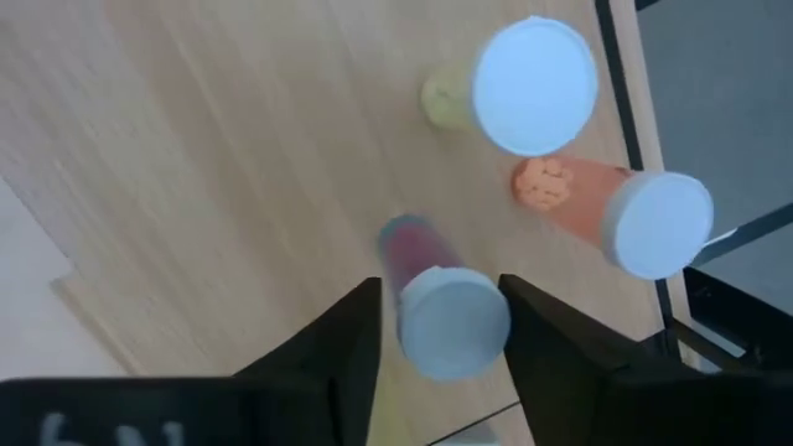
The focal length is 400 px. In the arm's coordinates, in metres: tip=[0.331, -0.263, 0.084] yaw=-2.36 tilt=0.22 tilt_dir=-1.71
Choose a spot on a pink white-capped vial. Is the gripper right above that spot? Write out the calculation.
Pink white-capped vial: at (433, 297)
Spot straight below the gripper: (439, 293)
Gap right in the picture ≈ -0.006 m
Gap up in the picture ≈ 0.006 m
Picture right, in the arm's axes = (cos(yaw), sin(yaw)) = (cos(-2.36), sin(-2.36)) = (-0.710, -0.704)
Picture up, in the arm's axes = (-sin(yaw), cos(yaw)) = (0.704, -0.710)
Move = gap right × picture right + gap up × picture up = -0.006 × (-0.710, -0.704) + 0.006 × (0.704, -0.710) = (0.008, 0.000) m
New position = tip + move = (0.331, -0.263) + (0.008, 0.000) = (0.339, -0.263) m
Length of the move = √(0.008² + 0.000²) = 0.008 m
Lined up (within 0.02 m)? 0.008 < 0.02, so yes
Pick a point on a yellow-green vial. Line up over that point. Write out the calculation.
Yellow-green vial: at (533, 84)
Spot straight below the gripper: (439, 293)
Gap right in the picture ≈ 0.012 m
Gap up in the picture ≈ 0.052 m
Picture right, in the arm's axes = (cos(yaw), sin(yaw)) = (cos(-2.36), sin(-2.36)) = (-0.710, -0.704)
Picture up, in the arm's axes = (-sin(yaw), cos(yaw)) = (0.704, -0.710)
Move = gap right × picture right + gap up × picture up = 0.012 × (-0.710, -0.704) + 0.052 × (0.704, -0.710) = (0.028, -0.045) m
New position = tip + move = (0.331, -0.263) + (0.028, -0.045) = (0.359, -0.308) m
Length of the move = √(0.028² + (-0.045)²) = 0.053 m
Already lined up (within 0.02 m)? 0.053 ≥ 0.02, so no
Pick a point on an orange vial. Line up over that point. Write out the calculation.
Orange vial: at (615, 217)
Spot straight below the gripper: (439, 293)
Gap right in the picture ≈ 0.037 m
Gap up in the picture ≈ 0.023 m
Picture right, in the arm's axes = (cos(yaw), sin(yaw)) = (cos(-2.36), sin(-2.36)) = (-0.710, -0.704)
Picture up, in the arm's axes = (-sin(yaw), cos(yaw)) = (0.704, -0.710)
Move = gap right × picture right + gap up × picture up = 0.037 × (-0.710, -0.704) + 0.023 × (0.704, -0.710) = (-0.010, -0.042) m
New position = tip + move = (0.331, -0.263) + (-0.010, -0.042) = (0.321, -0.305) m
Length of the move = √((-0.010)² + (-0.042)²) = 0.043 m
Already lined up (within 0.02 m)? 0.043 ≥ 0.02, so no
